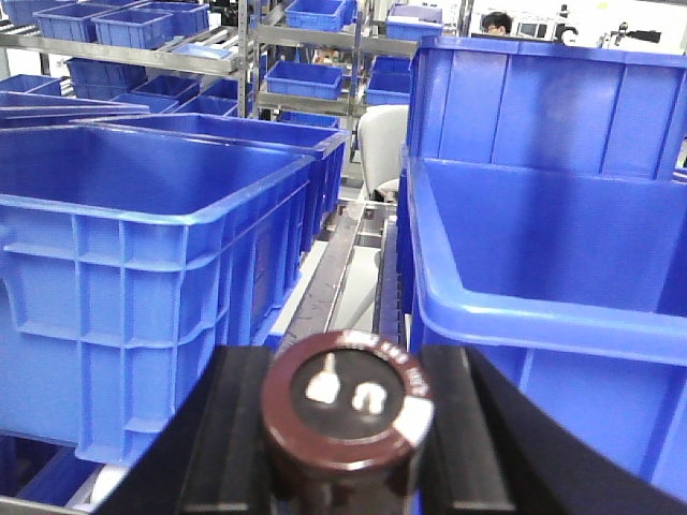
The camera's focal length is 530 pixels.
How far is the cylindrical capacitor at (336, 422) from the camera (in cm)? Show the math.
Actual size ≈ 2.6 cm
Endpoints: (264, 422), (429, 422)
Apparent size = 429 − 264 = 165 px
Distance from the camera = focal length × actual size / apparent size = 530 × 2.6 / 165 = 8.4 cm
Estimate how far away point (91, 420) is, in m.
0.339
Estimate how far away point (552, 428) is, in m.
0.081
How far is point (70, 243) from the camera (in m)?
0.304
